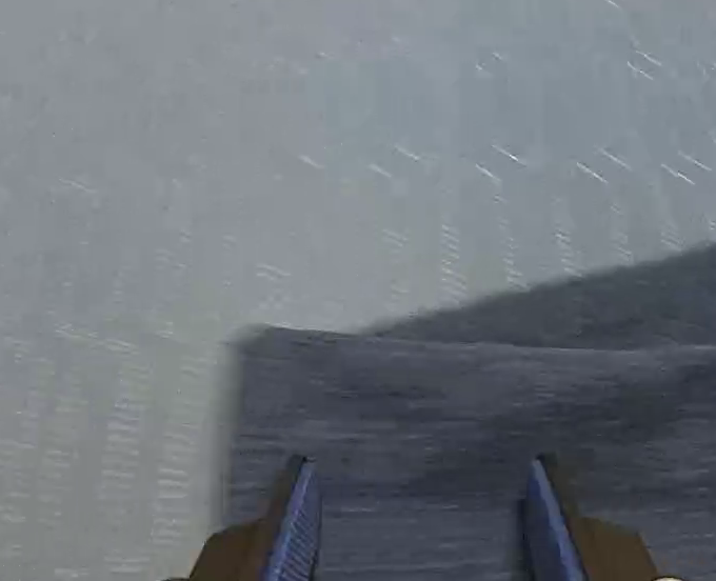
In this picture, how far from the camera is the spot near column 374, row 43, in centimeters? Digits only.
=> 29.8
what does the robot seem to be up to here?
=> it looks like it's handling a piece of fabric, maybe to fold it or pick it up.
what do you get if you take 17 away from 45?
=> 45 minus 17 is 28.
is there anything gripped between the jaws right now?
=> the jaws are open over some dark grey fabric, and they don't look closed on anything.
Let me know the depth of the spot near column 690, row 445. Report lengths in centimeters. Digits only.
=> 16.4
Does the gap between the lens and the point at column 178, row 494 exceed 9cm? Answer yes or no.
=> yes
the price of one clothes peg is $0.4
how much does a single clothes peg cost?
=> one clothes peg costs $0.4.
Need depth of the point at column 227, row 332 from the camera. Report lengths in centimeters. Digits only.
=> 20.1
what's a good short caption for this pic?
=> open gripper above dark folded cloth
